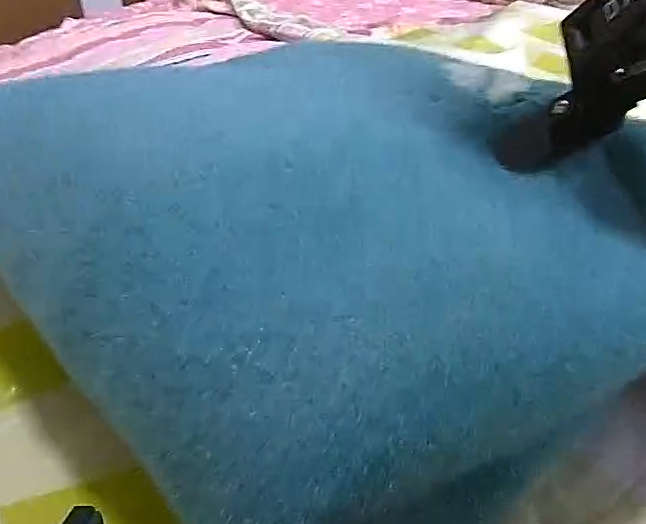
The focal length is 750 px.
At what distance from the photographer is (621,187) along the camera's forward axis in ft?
0.733

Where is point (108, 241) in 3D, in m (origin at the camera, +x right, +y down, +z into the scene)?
(-0.057, -0.006, 0.195)

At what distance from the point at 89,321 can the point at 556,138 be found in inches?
6.19

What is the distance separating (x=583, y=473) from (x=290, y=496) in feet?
0.320

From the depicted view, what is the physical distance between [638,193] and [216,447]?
0.499 ft

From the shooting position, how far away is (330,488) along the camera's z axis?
0.139m

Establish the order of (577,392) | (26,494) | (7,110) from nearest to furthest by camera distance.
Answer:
(577,392)
(26,494)
(7,110)

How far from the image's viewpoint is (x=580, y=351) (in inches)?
6.72

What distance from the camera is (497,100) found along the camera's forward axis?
0.265 metres

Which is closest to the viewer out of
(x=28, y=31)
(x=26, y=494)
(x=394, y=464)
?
(x=394, y=464)

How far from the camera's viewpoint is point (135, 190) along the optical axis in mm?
204

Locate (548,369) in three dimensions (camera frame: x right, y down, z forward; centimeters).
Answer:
(5.2, 2.3, 16.6)

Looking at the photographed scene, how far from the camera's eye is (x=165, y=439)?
0.158m

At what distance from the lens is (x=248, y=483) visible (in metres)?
0.142

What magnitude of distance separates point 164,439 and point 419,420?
0.056 m

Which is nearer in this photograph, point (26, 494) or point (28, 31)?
point (26, 494)

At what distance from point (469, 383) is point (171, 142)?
11.7cm

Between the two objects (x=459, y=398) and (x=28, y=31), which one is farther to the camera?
(x=28, y=31)

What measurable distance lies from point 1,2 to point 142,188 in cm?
214.1

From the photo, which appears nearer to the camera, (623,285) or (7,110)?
(623,285)

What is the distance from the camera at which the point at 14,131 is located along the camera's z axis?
24.7cm

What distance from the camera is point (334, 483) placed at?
5.52 inches

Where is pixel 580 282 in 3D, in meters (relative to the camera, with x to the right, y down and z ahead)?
(0.066, 0.004, 0.185)
